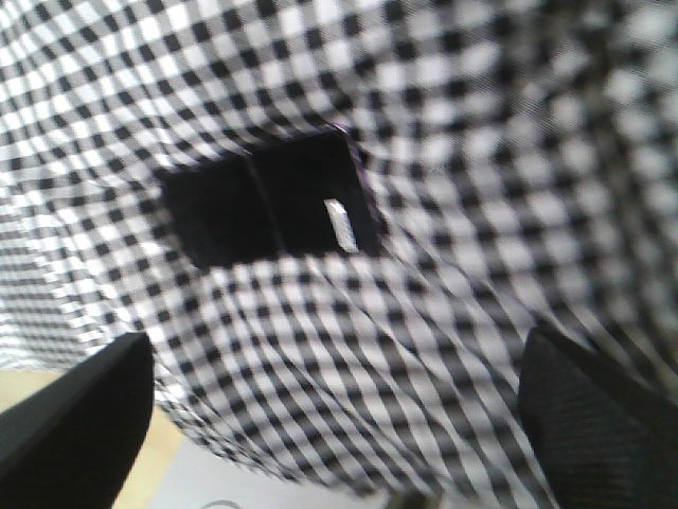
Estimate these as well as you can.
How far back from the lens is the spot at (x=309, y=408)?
Close to 0.360 m.
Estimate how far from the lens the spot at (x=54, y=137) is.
Close to 0.355 m.
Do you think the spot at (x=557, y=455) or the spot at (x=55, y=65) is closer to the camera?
The spot at (x=557, y=455) is closer to the camera.
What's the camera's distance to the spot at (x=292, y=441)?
It's 0.378 m away.
